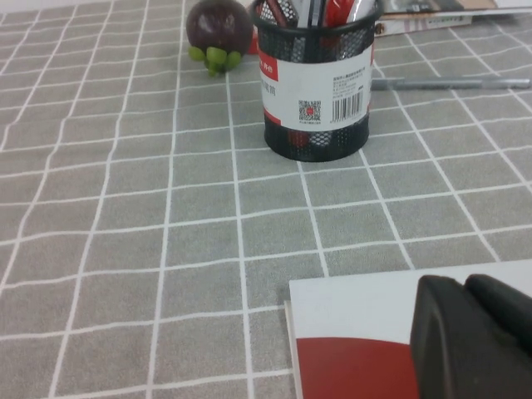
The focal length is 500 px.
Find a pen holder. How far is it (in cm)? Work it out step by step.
Location: (316, 91)
Edge pixels: (261, 81), (371, 81)
Apparent size = 371 − 261 = 110 px
Physical size ≈ 7.8 cm
Depth = focal length × physical size ÷ apparent size = 500 × 7.8 ÷ 110 = 35.5 cm
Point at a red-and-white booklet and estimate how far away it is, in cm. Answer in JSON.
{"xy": [357, 332], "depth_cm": 25.5}
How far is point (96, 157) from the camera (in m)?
0.404
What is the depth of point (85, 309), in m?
0.285
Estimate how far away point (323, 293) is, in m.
0.276
